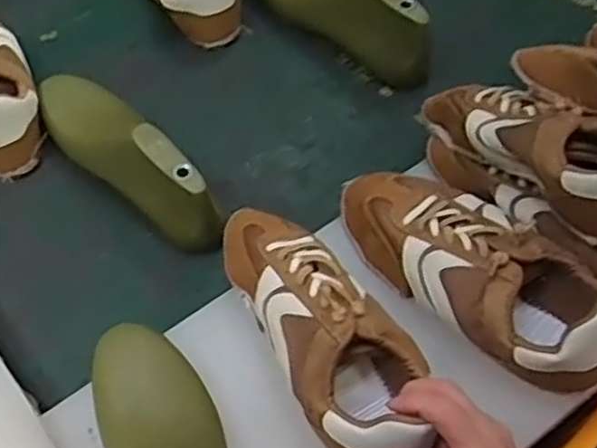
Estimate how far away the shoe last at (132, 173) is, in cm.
68.0
